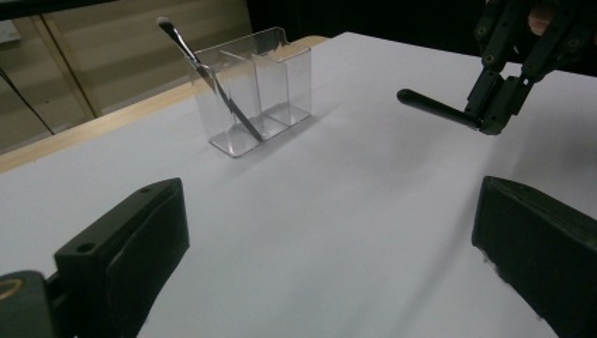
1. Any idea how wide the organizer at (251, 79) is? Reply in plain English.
Probably around 13.1 centimetres.
